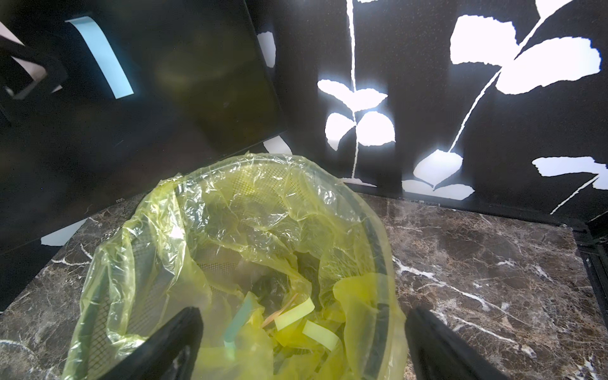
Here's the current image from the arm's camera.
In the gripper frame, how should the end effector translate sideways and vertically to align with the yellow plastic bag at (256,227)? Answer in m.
The sideways and vertical offset from the gripper's axis to the yellow plastic bag at (256,227) is 0.065 m to the left and 0.086 m down.

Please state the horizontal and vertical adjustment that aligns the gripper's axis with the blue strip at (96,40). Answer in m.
Aligning the claw with the blue strip at (96,40) in the gripper frame takes 0.211 m to the left and 0.123 m up.

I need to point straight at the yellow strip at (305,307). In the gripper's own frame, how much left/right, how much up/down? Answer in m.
The alignment correction needed for the yellow strip at (305,307) in the end effector's frame is 0.005 m to the right and 0.217 m down.

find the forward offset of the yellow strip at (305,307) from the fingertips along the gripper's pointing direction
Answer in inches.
Roughly 6.7 in ahead of the tips.

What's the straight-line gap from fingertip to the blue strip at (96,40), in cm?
The fingertips are 31.2 cm from the blue strip at (96,40).

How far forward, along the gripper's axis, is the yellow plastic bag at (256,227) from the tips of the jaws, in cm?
Still 19.0 cm.

